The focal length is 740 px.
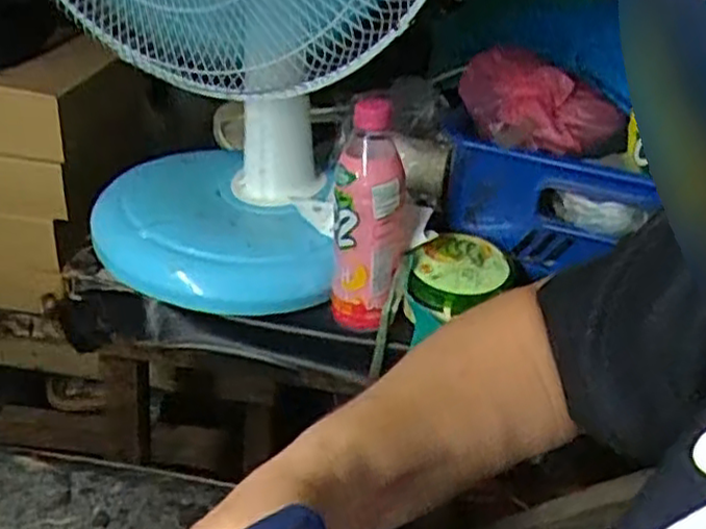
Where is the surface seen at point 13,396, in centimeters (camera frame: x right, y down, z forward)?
(-55.8, 21.6, 121.9)

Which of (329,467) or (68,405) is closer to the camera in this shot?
(329,467)

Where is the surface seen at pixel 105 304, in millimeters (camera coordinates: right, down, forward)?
(-242, 39, 727)

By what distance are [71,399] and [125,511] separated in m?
0.818

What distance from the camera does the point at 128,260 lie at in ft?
2.310

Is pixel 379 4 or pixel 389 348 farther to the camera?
pixel 389 348

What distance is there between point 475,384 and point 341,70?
31.8 cm

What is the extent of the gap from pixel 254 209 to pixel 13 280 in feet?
1.412

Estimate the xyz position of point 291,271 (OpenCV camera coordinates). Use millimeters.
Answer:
(-59, 6, 707)

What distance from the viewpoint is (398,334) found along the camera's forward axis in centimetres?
67.4

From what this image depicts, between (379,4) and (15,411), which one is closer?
(379,4)

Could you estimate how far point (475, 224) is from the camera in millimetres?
719

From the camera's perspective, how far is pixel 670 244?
11.42 inches

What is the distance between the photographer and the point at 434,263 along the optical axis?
2.228 ft

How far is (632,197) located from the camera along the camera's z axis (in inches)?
25.51

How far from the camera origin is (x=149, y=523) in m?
0.378

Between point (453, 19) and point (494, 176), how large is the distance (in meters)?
0.363

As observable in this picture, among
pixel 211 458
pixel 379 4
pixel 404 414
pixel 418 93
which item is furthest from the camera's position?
pixel 211 458

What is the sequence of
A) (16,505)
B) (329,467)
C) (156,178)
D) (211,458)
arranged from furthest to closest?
(211,458) → (156,178) → (16,505) → (329,467)

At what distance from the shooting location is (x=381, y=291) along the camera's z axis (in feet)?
2.184

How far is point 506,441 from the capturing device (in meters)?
0.363

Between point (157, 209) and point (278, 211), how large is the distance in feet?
0.404

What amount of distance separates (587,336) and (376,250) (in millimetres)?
317
